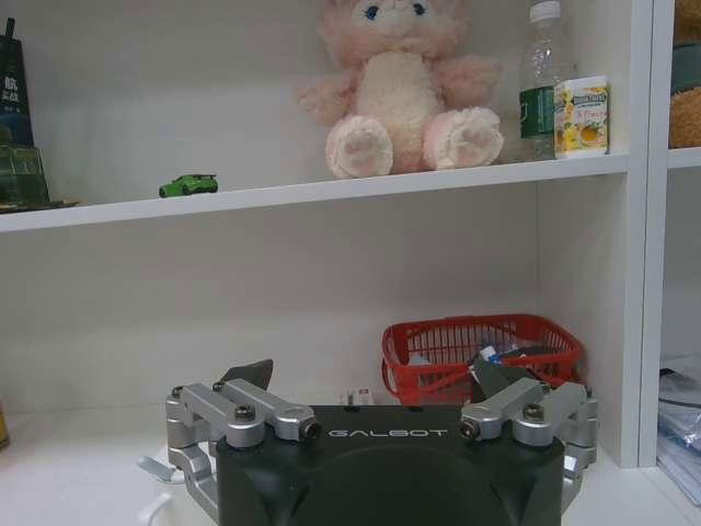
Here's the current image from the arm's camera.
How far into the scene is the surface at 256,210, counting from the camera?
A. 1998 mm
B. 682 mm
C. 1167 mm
B
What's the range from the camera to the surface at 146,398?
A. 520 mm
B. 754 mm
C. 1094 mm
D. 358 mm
B
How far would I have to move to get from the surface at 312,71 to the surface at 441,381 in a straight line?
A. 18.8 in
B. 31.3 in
A
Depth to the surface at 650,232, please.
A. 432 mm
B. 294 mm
A
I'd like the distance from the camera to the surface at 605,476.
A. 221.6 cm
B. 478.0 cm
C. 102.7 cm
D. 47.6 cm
D
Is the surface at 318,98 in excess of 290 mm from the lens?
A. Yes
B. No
A
